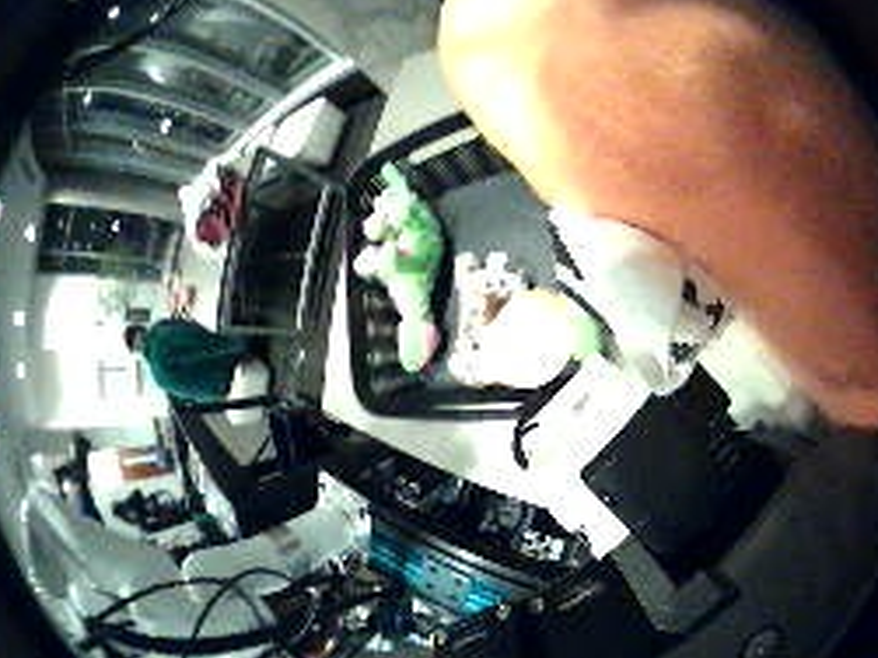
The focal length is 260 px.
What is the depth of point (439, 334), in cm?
41.9
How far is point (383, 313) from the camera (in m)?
0.385
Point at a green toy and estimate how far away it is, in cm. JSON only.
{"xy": [404, 257], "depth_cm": 31.6}
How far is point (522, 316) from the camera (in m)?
0.231
